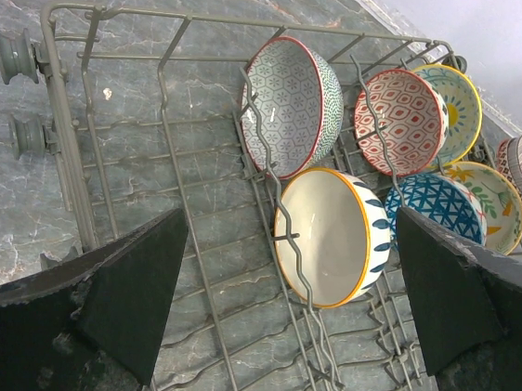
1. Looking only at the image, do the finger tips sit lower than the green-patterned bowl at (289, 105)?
yes
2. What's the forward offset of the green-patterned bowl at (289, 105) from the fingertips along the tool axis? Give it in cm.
roughly 17.3 cm
